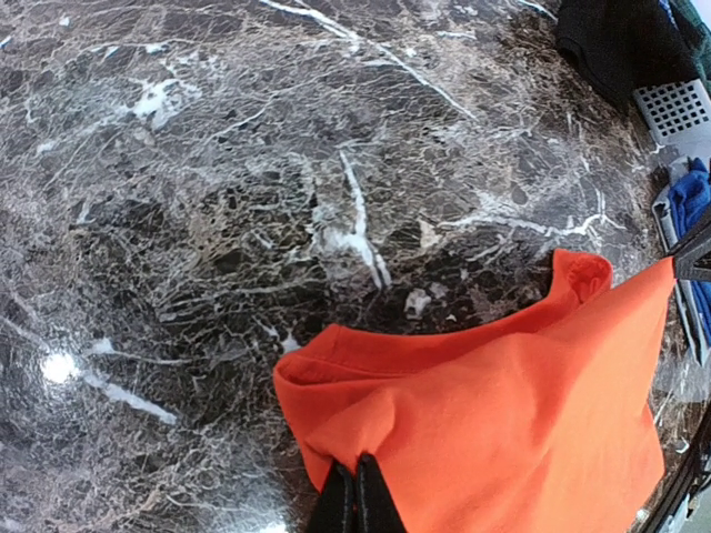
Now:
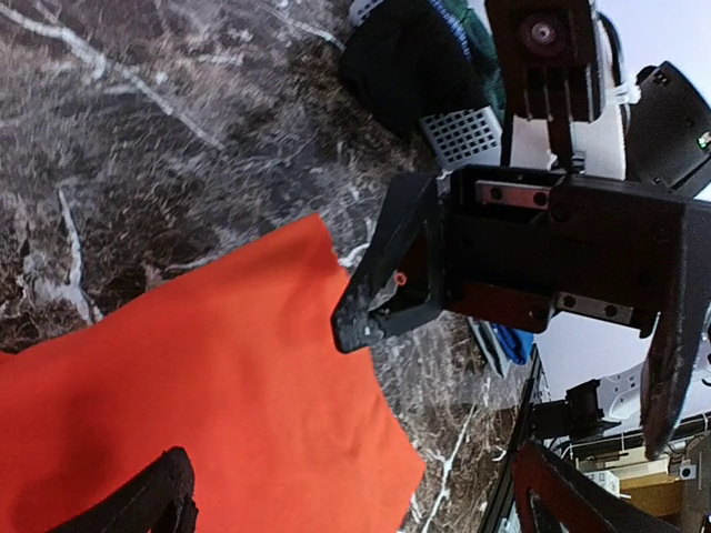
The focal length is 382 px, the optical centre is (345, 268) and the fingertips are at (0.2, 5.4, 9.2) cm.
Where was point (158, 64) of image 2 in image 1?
[405, 40]
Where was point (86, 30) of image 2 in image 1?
[332, 11]
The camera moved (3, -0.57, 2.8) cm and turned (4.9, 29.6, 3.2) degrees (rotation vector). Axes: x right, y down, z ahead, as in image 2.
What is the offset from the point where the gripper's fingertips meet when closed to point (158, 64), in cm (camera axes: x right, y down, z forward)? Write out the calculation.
Same point in image 1: (405, 40)
Lens distortion: too large to triangulate
Depth by eye: about 19.1 cm
Right of the camera: about -11.5 cm
Down from the camera: about -12.4 cm
From the fingertips = (right, down, depth) - fingertips = (-11.5, -12.4, 19.1) - (0.2, 5.4, 9.2) = (-11.7, -17.8, 9.9) cm
Between the fingers? no
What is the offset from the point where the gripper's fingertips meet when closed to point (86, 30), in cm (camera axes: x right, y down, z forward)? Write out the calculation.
Same point in image 1: (332, 11)
Lens distortion: too large to triangulate
Depth by eye: about 15.3 cm
Right of the camera: about -14.9 cm
Down from the camera: about -13.6 cm
From the fingertips = (right, down, depth) - fingertips = (-14.9, -13.6, 15.3) - (0.2, 5.4, 9.2) = (-15.1, -19.0, 6.1) cm
Between the fingers? no
